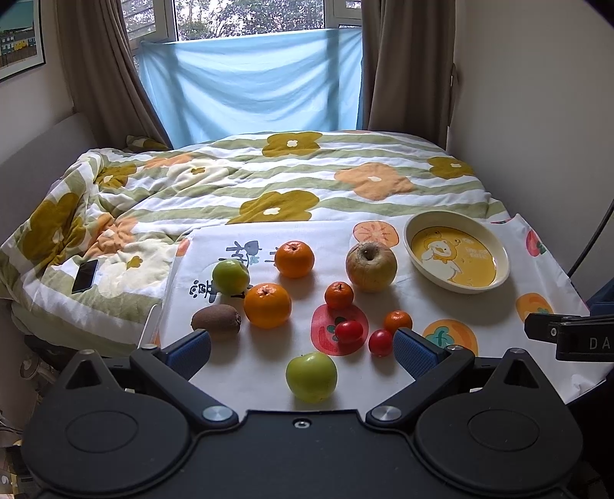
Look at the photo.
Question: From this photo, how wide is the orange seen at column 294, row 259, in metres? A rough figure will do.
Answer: 0.06

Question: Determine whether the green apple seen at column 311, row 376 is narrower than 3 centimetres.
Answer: No.

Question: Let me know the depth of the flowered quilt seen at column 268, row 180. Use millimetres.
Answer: 1039

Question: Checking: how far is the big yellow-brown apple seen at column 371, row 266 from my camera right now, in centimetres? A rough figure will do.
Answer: 37

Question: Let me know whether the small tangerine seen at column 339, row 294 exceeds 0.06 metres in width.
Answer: No.

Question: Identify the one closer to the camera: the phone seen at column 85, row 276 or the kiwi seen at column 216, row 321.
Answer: kiwi

